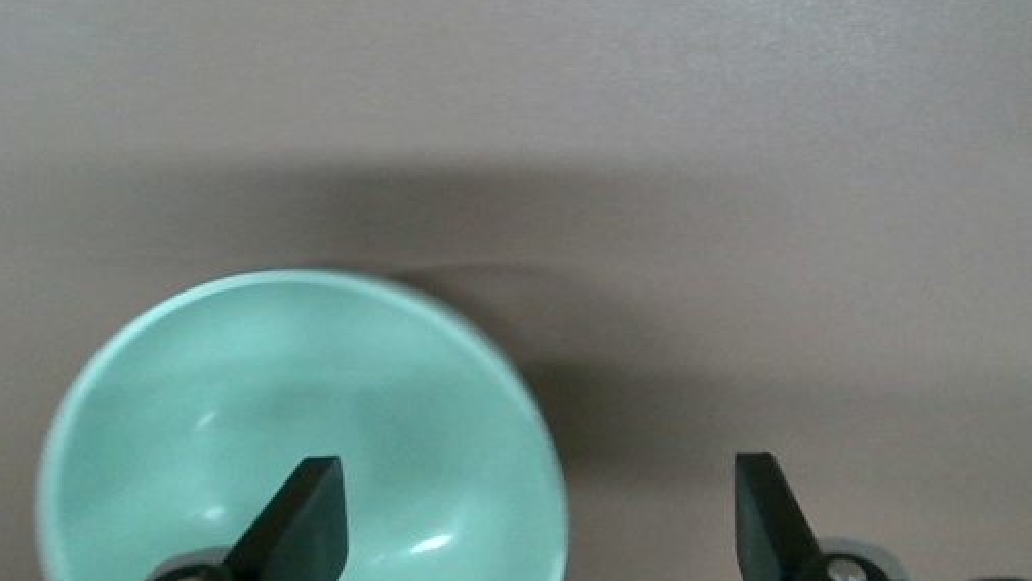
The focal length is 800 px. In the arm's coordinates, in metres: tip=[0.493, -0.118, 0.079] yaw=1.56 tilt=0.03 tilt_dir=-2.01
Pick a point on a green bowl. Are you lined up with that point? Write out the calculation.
Green bowl: pixel (388, 442)
Going straight down, the gripper lands at: (562, 353)
Gap right in the image ≈ -0.054 m
Gap up in the image ≈ -0.026 m
Image right, in the arm's axes = (cos(yaw), sin(yaw)) = (cos(1.56), sin(1.56)) = (0.011, 1.000)
Image up, in the arm's axes = (-sin(yaw), cos(yaw)) = (-1.000, 0.011)
Move = gap right × image right + gap up × image up = -0.054 × (0.011, 1.000) + (-0.026) × (-1.000, 0.011) = (0.025, -0.054) m
Goal = tip + move = (0.493, -0.118) + (0.025, -0.054) = (0.518, -0.172) m
Distance to move = √(0.025² + (-0.054)²) = 0.060 m
Lined up (within 0.02 m)? 0.060 ≥ 0.02, so no
